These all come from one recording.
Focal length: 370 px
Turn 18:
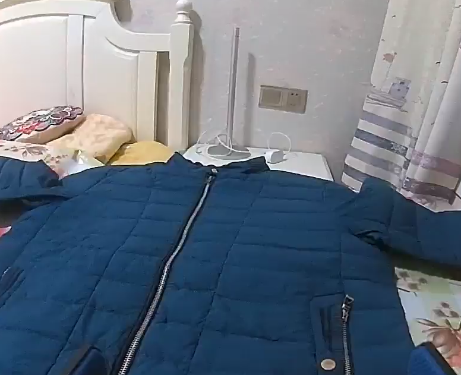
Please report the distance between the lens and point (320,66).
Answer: 4.2 feet.
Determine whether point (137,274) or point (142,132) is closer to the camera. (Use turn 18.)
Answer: Point (137,274).
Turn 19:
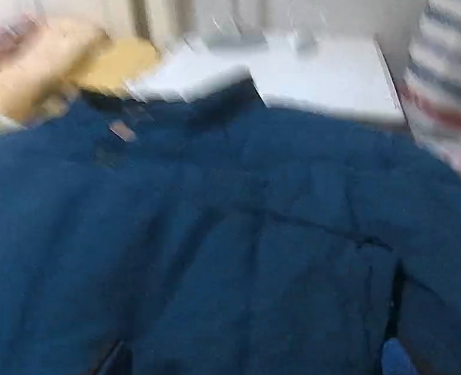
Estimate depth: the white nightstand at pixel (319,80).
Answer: 2.2 feet.
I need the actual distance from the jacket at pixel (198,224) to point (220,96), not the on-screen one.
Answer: 0.4 feet.
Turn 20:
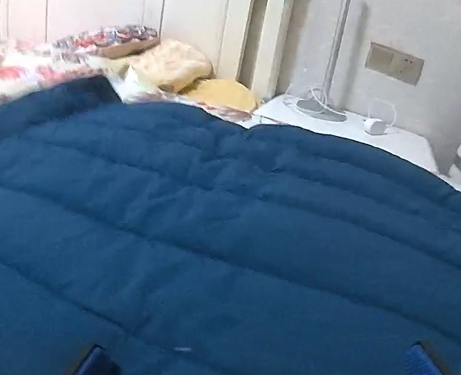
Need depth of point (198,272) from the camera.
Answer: 0.5 feet.
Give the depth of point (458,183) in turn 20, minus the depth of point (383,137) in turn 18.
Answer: -0.8 feet.
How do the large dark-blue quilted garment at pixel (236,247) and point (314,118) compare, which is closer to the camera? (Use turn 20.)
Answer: The large dark-blue quilted garment at pixel (236,247).
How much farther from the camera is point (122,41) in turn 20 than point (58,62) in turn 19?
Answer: 0.6 feet.
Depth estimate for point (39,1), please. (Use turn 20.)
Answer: 4.4 feet.
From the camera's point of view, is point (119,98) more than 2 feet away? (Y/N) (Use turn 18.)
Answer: Y.
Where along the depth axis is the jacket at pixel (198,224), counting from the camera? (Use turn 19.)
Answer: 0.6 feet.
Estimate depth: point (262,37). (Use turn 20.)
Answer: 3.6 feet.
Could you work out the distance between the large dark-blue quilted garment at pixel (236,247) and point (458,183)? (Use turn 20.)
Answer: 2.7 feet.
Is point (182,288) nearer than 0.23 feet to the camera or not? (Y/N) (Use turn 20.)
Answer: N.
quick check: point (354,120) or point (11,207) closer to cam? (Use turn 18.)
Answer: Point (11,207).
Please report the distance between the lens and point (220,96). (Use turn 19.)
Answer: 0.9 feet.
